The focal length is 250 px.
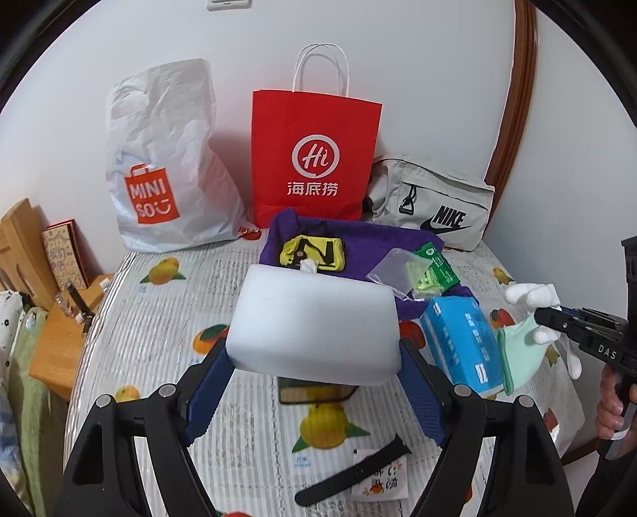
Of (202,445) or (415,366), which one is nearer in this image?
(415,366)

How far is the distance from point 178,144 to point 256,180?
0.173m

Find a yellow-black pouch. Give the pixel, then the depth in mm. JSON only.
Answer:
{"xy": [313, 253], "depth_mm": 414}

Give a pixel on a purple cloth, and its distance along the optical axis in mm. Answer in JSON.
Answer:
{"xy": [366, 247], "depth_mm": 477}

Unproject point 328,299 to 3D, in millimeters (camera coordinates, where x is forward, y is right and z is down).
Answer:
(120, 7, 11)

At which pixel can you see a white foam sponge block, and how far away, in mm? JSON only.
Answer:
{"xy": [315, 322], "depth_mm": 111}

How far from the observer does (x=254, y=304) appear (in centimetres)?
11.3

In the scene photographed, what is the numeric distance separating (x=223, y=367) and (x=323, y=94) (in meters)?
0.414

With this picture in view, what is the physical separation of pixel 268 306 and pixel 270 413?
0.190 metres

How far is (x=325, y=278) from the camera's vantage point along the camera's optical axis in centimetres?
12.7

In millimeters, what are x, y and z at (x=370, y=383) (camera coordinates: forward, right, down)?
(110, 28, 53)

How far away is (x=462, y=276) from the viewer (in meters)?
0.460

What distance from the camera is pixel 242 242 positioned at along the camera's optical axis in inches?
17.49

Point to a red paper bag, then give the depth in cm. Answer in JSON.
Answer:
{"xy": [315, 159], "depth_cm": 40.4}

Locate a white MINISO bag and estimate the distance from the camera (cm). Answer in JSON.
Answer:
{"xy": [167, 167], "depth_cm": 27.5}

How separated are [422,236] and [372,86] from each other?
0.360 metres

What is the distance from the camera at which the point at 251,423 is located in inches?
8.92

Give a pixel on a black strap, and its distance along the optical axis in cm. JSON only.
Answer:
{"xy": [354, 473], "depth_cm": 19.3}

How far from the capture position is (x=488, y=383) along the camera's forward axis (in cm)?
22.3

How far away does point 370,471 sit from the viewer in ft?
0.642

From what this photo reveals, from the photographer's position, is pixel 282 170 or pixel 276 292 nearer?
pixel 276 292

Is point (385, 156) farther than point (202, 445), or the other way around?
point (385, 156)

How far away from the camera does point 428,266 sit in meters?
0.396
